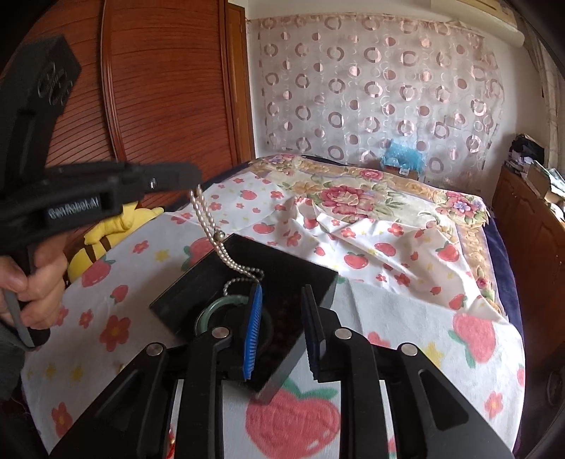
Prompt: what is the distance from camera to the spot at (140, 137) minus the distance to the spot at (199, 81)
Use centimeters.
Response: Close to -14.5 cm.

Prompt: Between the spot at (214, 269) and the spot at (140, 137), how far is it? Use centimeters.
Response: Estimated: 82.8 cm.

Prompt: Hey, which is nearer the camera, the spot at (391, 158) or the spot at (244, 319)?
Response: That's the spot at (244, 319).

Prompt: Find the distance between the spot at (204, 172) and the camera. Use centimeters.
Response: 109.9 cm from the camera.

